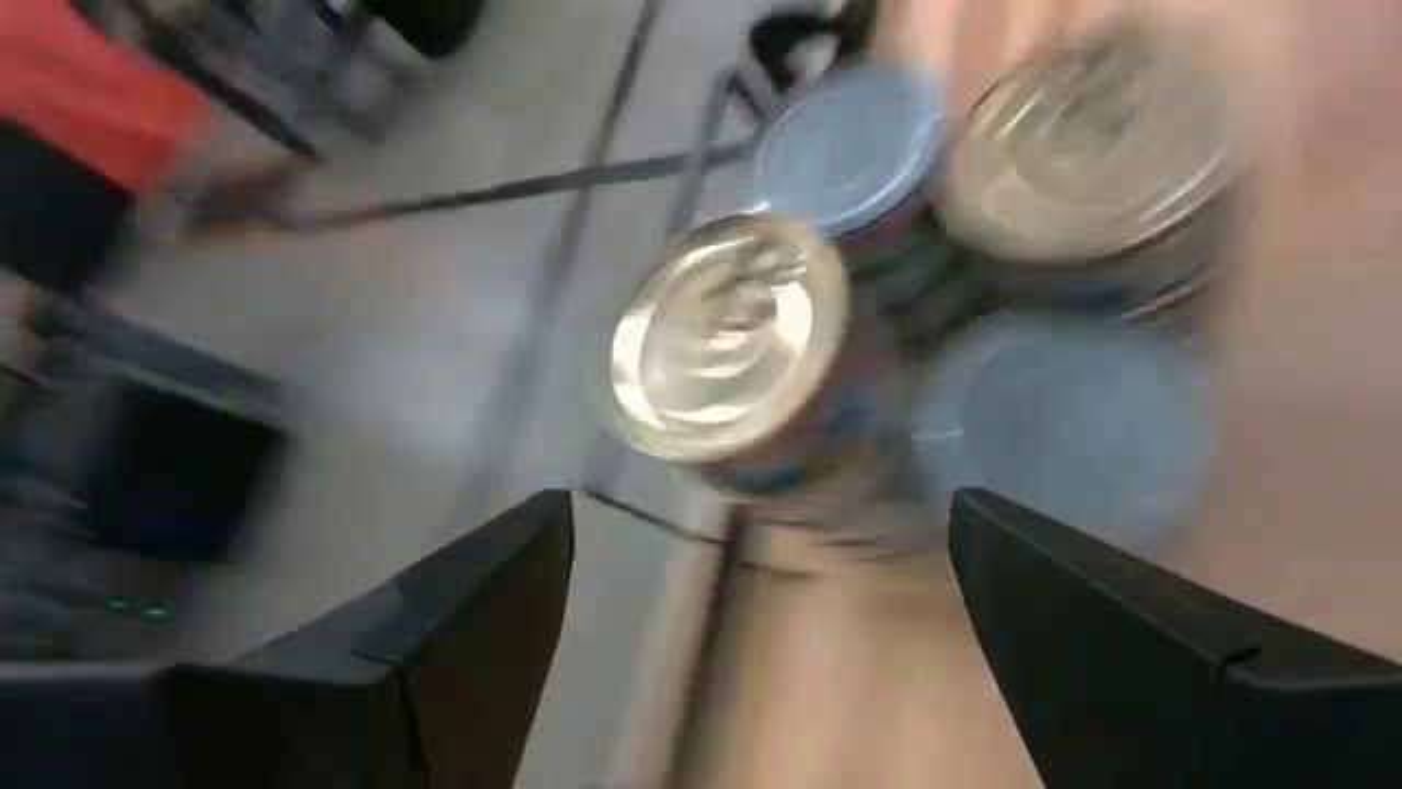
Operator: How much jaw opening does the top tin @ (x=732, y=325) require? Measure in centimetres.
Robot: I'd estimate 8.4 cm.
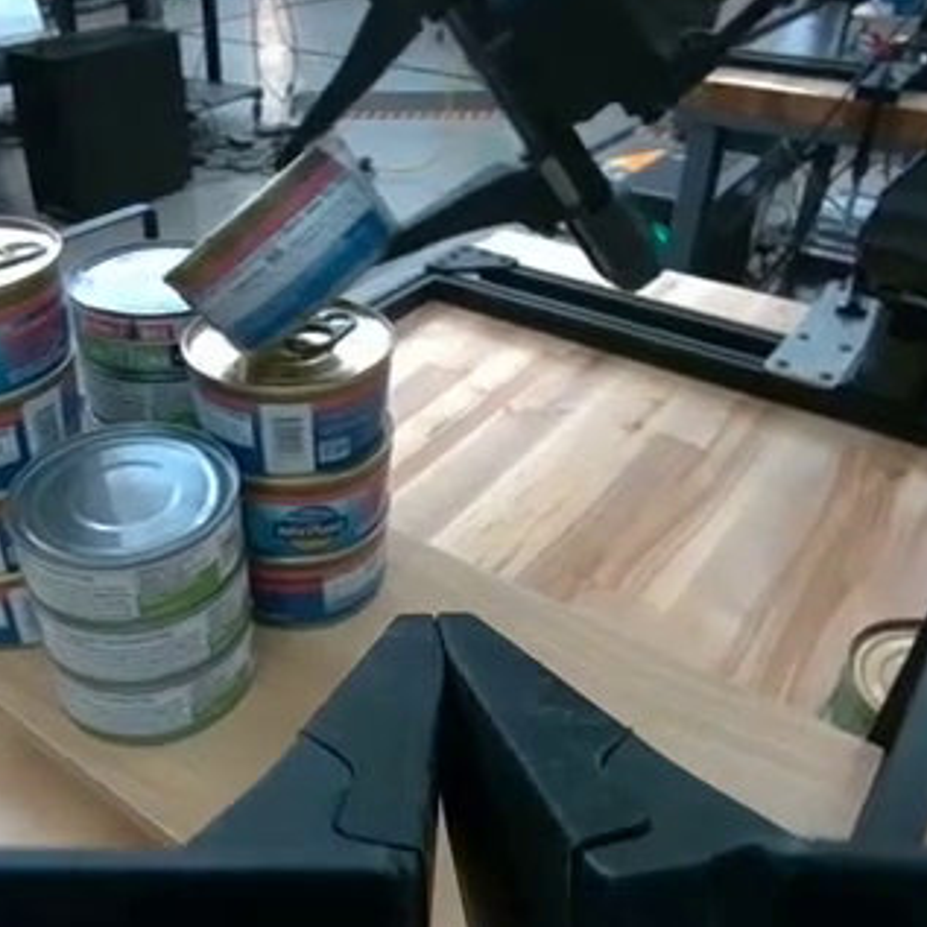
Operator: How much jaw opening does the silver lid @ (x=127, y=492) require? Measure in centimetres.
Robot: I'd estimate 8.2 cm.
